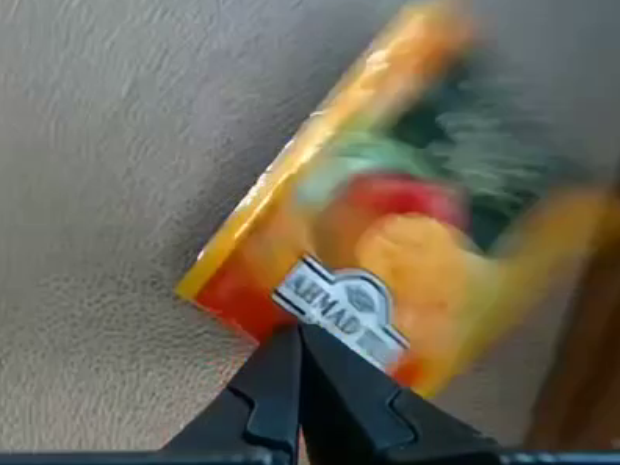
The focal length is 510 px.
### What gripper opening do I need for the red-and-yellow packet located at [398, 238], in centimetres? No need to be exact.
7 centimetres

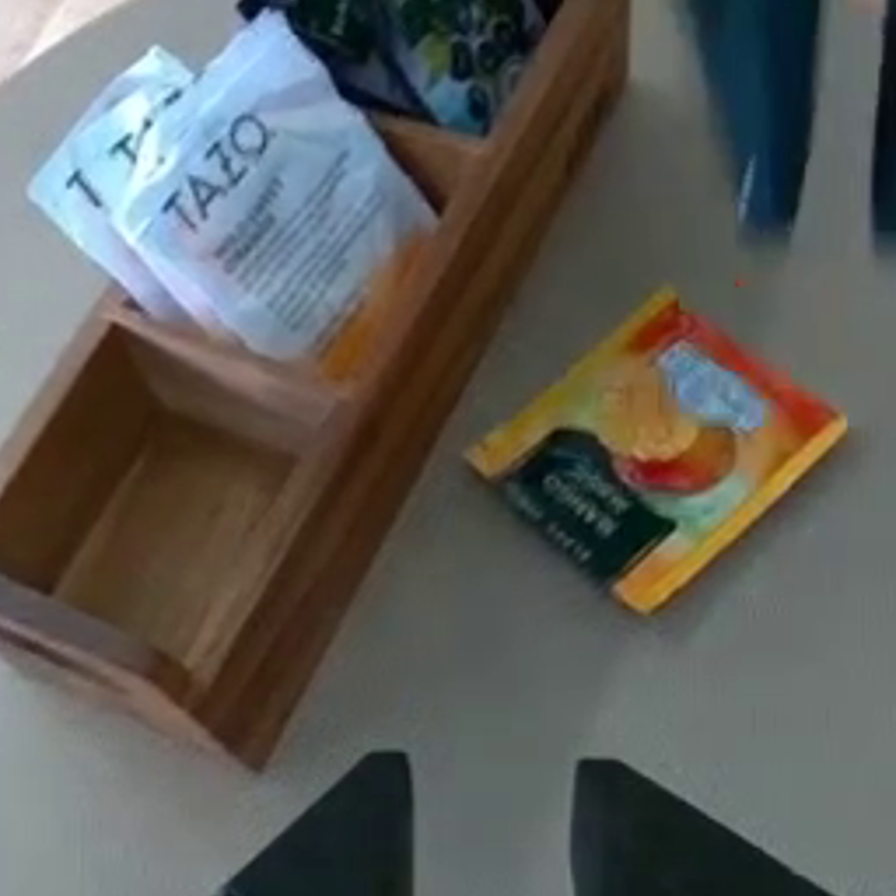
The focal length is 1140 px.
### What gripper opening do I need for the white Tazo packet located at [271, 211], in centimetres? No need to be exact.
6 centimetres

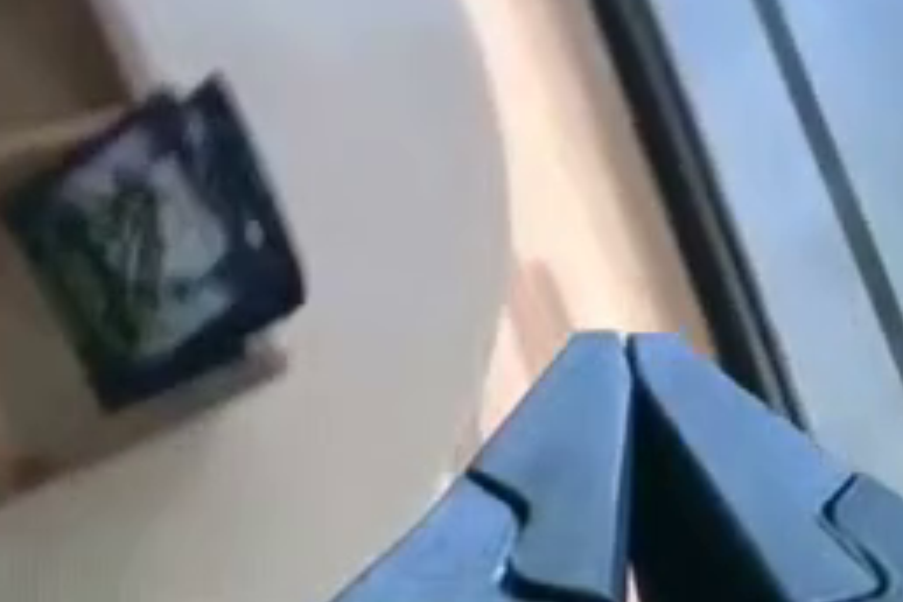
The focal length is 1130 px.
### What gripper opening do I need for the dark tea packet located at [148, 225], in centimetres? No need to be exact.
6 centimetres

